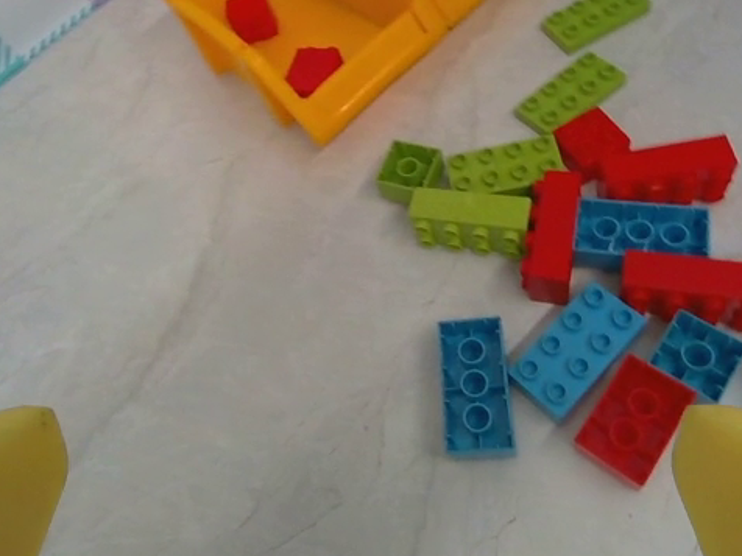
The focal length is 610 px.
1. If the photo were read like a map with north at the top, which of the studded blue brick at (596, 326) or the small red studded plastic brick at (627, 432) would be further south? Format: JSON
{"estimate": "the small red studded plastic brick"}
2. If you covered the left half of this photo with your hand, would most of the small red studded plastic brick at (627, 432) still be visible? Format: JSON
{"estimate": "yes"}
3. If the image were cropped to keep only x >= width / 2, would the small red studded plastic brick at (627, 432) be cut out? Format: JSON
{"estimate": "no"}
